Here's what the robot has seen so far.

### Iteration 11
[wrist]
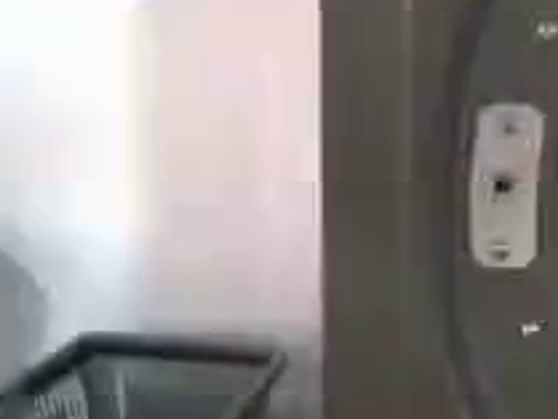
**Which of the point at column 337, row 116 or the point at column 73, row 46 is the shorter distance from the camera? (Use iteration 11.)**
The point at column 337, row 116.

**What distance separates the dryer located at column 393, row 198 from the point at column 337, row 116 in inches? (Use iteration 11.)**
0.2 inches.


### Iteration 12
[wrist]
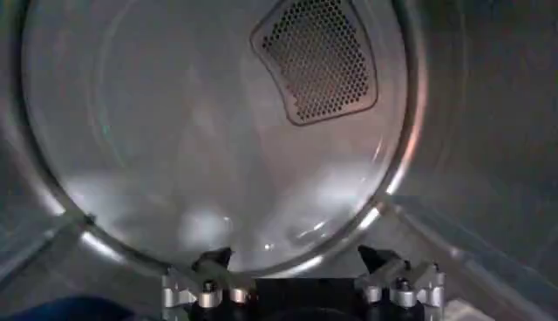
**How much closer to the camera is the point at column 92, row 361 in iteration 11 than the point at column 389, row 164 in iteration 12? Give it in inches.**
15.1 inches.


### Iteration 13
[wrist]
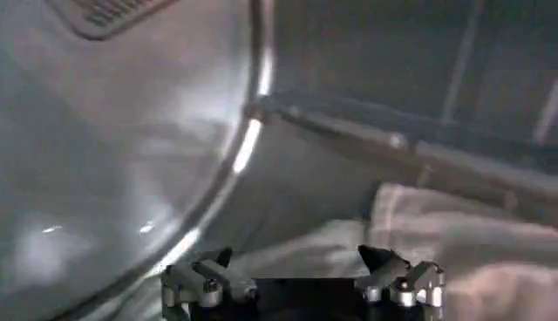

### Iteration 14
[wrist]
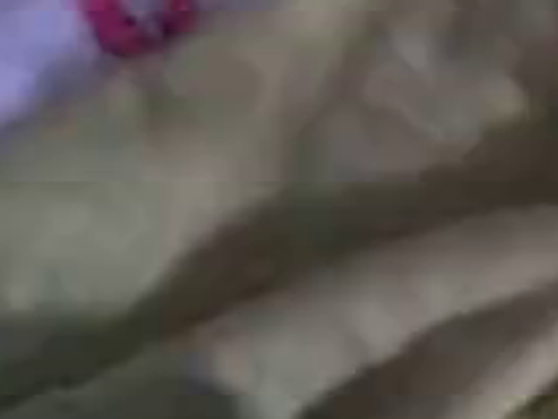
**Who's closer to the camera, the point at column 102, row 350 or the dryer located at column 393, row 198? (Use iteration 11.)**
The dryer located at column 393, row 198.

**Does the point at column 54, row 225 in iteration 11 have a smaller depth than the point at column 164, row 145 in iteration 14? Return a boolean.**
True

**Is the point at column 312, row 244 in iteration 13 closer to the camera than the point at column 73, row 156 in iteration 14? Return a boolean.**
False

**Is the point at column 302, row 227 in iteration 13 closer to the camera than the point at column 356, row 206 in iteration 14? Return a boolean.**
False

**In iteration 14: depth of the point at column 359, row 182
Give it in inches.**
9.7 inches.

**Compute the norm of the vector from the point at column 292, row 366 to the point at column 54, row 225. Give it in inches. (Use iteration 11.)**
1.4 inches.

